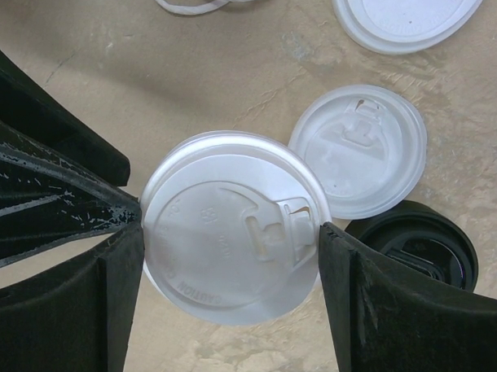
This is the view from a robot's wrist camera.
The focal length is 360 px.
Q: How much jaw opening does the white lid located at <234, 198> require (cm)? A rough figure will do. Say it as you would aloud.
A: seven centimetres
